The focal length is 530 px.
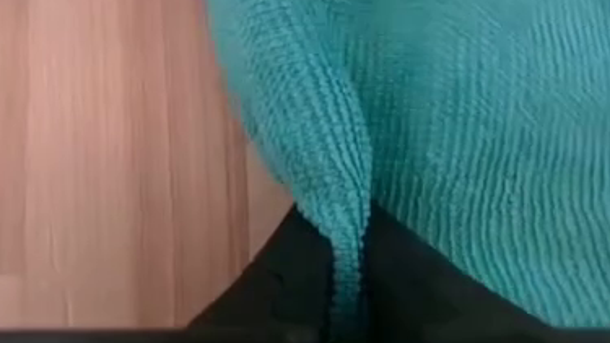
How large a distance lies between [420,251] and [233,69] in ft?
0.153

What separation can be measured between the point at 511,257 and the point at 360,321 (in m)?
0.043

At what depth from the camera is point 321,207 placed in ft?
0.296

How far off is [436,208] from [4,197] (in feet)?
0.273

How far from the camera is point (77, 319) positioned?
98mm

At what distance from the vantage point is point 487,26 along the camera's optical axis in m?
0.115

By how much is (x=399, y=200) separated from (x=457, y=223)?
1.3 centimetres

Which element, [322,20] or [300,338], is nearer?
[300,338]

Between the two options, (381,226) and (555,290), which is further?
(555,290)

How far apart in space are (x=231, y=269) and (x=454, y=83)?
0.194 ft

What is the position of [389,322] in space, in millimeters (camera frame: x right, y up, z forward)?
(10, -19, 67)

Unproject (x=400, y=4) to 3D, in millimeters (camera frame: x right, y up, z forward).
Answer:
(21, 37, 114)

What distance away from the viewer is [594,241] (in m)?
0.112

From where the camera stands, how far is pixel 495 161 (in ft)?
0.361

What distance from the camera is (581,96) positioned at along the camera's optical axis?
11.5 centimetres

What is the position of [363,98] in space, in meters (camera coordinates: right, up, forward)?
(0.012, 0.015, 0.109)

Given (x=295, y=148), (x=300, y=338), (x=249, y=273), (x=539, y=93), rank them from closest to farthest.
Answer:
(x=300, y=338) → (x=249, y=273) → (x=295, y=148) → (x=539, y=93)

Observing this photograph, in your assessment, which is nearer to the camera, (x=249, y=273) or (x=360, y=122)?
(x=249, y=273)

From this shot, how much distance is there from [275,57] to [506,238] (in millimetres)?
60

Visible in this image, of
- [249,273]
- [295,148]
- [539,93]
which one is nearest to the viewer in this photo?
[249,273]

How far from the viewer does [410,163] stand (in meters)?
0.109

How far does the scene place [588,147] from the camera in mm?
113

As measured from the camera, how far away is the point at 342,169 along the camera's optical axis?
9.0 centimetres
